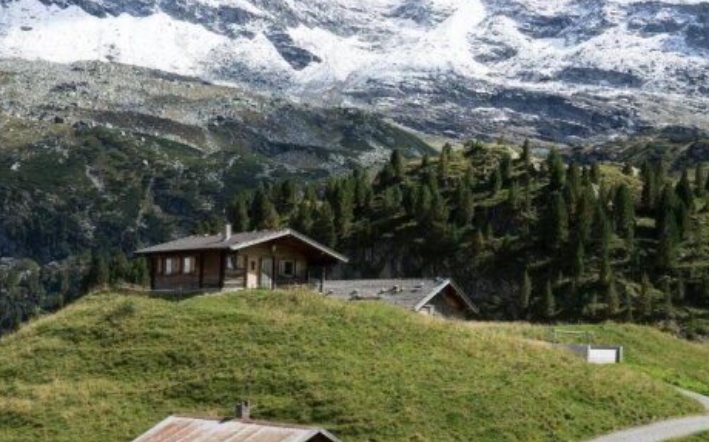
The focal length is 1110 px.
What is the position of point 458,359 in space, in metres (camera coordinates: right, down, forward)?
(5.81, 7.75, 61.98)

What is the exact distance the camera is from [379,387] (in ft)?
189

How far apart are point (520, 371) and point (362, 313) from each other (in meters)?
11.9

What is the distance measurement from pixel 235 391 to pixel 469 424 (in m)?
12.4

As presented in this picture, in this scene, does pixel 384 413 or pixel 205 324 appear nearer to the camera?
pixel 384 413

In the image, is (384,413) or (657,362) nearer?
(384,413)

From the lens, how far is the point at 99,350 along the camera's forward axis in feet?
212

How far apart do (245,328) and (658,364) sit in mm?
28604

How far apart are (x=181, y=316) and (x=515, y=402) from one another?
22513 mm

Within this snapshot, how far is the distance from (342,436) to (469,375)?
9842 millimetres

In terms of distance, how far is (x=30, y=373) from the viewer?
6254 centimetres

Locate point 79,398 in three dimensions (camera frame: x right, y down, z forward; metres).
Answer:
(-14.37, 9.27, 58.48)

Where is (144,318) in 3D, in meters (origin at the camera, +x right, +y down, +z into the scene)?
(-12.85, 5.94, 68.32)

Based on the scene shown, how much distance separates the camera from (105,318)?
227 feet

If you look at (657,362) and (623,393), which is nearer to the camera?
(623,393)

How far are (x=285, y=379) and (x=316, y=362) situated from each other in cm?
259

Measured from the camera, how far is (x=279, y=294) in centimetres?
7203

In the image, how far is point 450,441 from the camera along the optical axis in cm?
5218

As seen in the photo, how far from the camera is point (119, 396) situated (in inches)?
2306

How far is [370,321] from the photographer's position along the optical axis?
220ft

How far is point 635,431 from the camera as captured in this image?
54.7m
